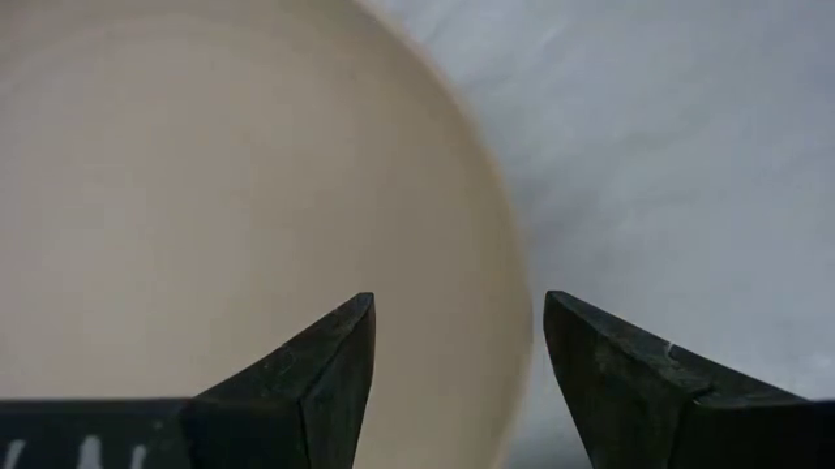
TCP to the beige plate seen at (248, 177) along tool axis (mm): 41
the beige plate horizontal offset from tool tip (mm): left 67
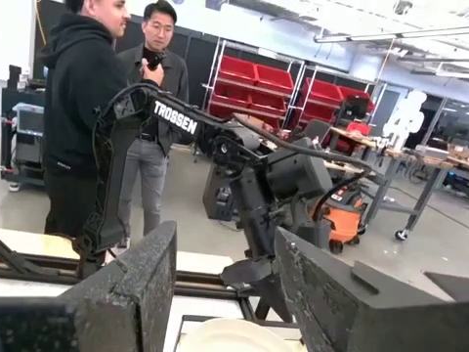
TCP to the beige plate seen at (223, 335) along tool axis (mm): 235
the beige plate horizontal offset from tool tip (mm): right 34
